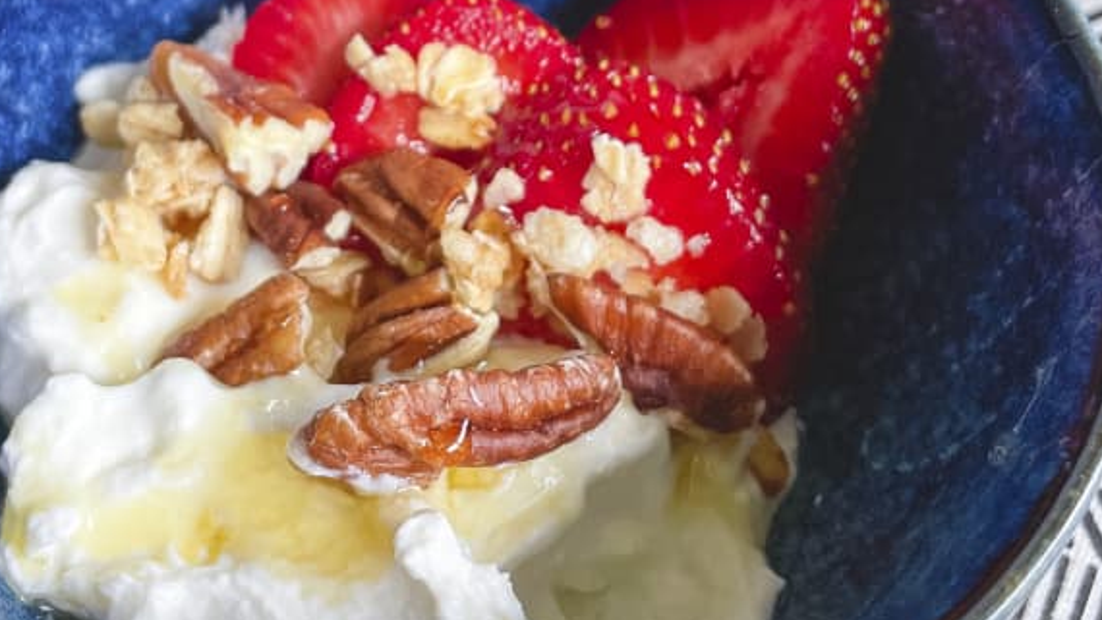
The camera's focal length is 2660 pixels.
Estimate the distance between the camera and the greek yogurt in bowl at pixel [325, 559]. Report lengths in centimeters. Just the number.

25.6

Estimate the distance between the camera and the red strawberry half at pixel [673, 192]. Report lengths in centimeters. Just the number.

28.1

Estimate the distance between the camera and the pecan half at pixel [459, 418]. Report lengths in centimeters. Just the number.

26.3

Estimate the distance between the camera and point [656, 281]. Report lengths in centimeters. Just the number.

28.1

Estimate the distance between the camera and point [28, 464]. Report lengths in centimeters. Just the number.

26.6

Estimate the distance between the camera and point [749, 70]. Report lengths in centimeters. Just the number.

29.6

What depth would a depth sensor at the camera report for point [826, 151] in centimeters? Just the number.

29.3

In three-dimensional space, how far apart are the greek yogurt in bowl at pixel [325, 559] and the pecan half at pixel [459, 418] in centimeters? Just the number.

2.0

